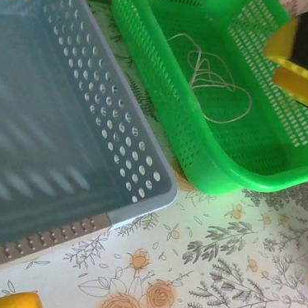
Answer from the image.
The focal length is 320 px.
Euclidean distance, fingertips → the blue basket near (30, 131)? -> The gap is 27.4 centimeters.
